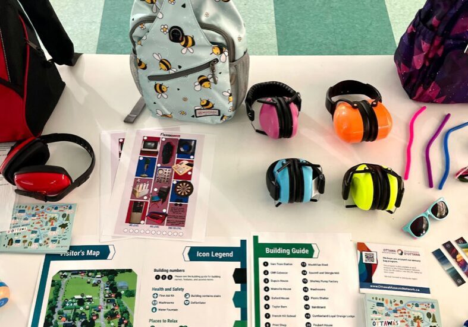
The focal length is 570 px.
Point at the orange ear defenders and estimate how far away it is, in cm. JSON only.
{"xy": [358, 113], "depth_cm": 132.1}
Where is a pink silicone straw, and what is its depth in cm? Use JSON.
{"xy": [411, 142], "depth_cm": 138.4}
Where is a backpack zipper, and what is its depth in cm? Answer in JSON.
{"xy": [187, 72], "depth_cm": 131.1}
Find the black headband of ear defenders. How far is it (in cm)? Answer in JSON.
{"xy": [78, 180], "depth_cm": 131.1}
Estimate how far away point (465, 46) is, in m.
1.306
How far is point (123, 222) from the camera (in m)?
1.290
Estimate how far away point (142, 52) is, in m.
1.301
